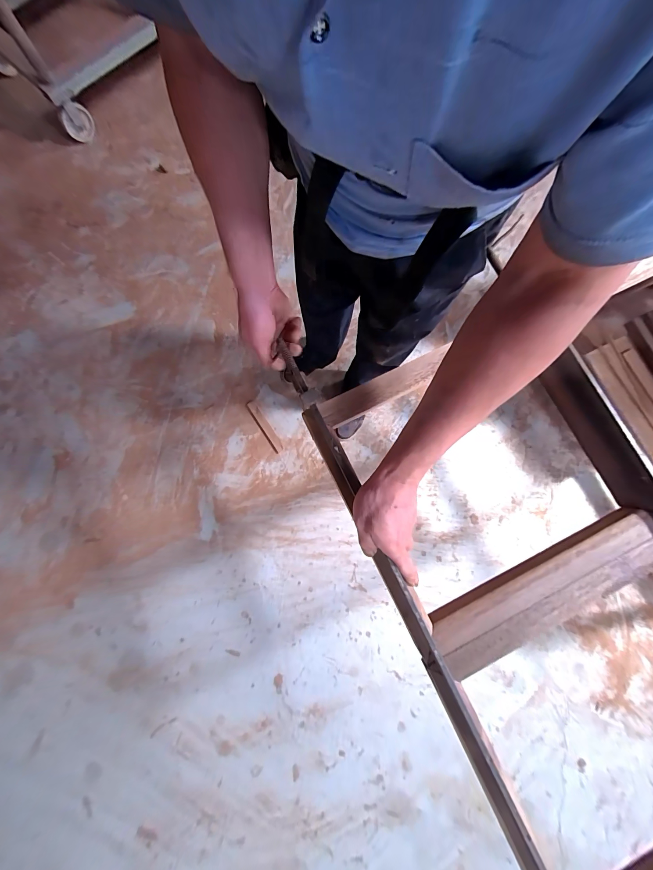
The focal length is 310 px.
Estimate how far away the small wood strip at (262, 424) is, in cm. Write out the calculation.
Endpoints: (249, 402), (280, 451)
True size ≈ 22.7 cm
Apparent size = √((280 - 249)² + (451 - 402)²) = 58 px
Distance = focal length · true size / apparent size = 310 · 22.7 / 58 = 121.3 cm
